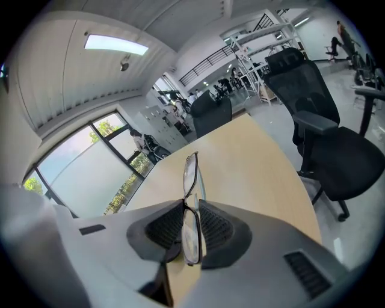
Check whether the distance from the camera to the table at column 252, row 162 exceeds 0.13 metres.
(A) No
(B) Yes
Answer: (B)
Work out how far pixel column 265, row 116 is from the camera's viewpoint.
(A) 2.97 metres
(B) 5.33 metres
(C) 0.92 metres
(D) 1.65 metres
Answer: (D)
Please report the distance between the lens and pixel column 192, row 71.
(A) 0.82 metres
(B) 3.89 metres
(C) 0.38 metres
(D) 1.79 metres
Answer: (B)
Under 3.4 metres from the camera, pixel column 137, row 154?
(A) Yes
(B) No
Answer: (A)
